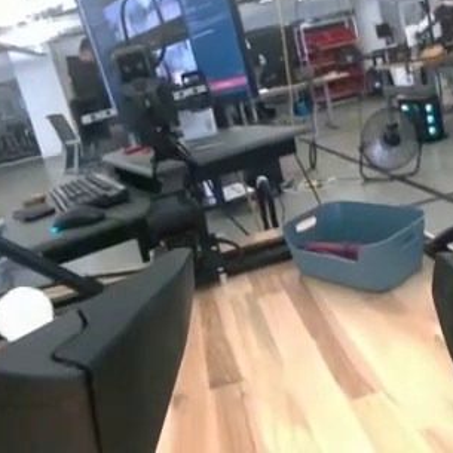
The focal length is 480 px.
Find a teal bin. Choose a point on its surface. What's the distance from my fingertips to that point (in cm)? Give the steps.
Where the fingertips would meet: at (316, 269), depth ≈ 10.9 cm
Teal bin: at (346, 229), depth ≈ 82.5 cm
Ahead = object depth - fingertip depth = 82.5 - 10.9 = 71.6 cm
Right of the fingertips ≈ 12.1 cm
Down from the fingertips ≈ 5.3 cm
Total distance = √(ahead² + right² + down²) = √(71.6² + 12.1² + 5.3²) = 72.8 cm
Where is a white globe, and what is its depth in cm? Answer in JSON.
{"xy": [23, 309], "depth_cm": 51.7}
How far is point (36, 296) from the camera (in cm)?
53.2
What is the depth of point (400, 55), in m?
5.52
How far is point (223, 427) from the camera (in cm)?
47.6
